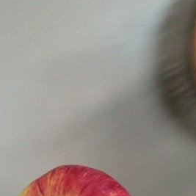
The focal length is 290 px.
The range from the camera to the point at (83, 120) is fourteen inches.
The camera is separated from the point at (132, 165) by fifteen inches.
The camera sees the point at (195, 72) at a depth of fifteen inches.
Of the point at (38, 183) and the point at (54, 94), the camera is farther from the point at (54, 94).
